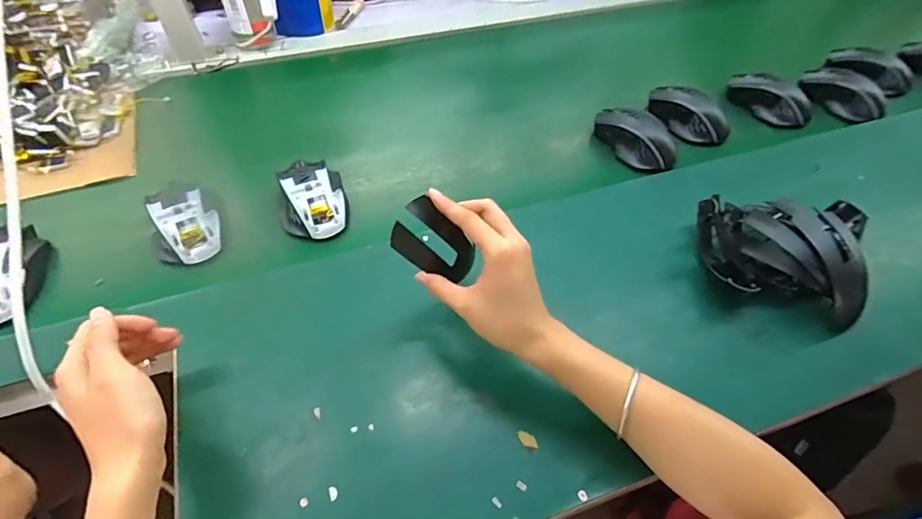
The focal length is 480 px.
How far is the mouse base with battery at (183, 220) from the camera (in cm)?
52.0
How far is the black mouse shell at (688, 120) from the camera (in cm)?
66.5
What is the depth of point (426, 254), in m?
0.40
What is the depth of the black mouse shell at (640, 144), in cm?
63.0
